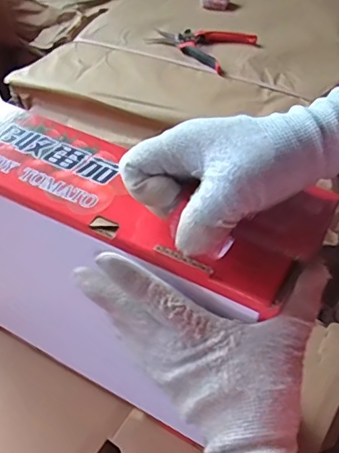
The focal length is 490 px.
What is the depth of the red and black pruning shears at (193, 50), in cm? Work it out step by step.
Edge pixels: (152, 38), (257, 46)
True size parallel to the image plane ≈ 18.2 cm
Size in pixels = sqrt((257 - 152)^2 + (46 - 38)^2) = 105 px
Depth = focal length * true size / size in pixels = 490 * 18.2 / 105 = 84.9 cm
